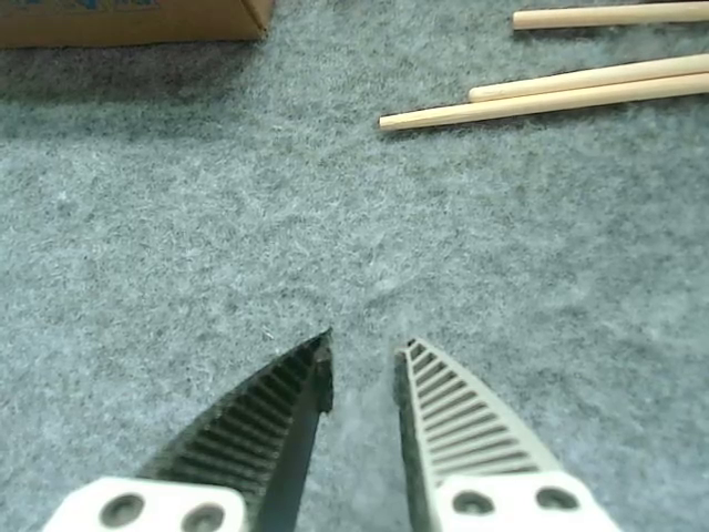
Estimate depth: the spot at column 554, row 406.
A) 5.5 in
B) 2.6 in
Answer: A) 5.5 in
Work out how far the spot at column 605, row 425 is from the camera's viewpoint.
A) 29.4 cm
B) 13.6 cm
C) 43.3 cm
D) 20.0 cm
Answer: B) 13.6 cm
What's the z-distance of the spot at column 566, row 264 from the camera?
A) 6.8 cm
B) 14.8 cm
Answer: B) 14.8 cm
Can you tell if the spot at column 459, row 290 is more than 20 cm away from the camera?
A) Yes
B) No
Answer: B) No
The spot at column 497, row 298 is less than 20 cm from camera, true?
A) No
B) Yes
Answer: B) Yes
